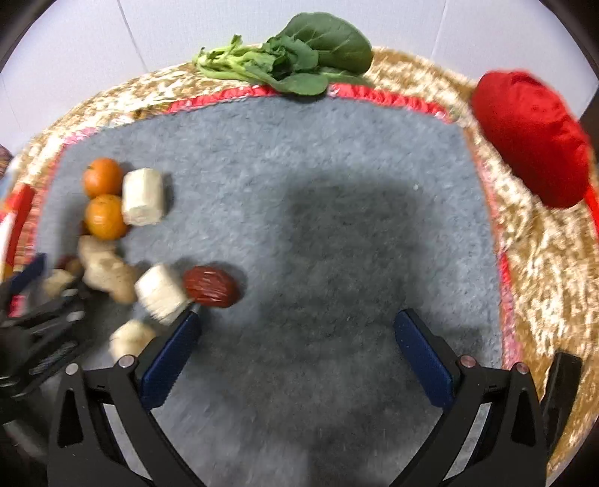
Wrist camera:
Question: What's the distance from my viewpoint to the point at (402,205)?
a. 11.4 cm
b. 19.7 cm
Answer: a

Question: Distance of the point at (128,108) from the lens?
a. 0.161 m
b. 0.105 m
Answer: a

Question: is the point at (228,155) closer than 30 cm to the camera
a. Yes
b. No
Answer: a

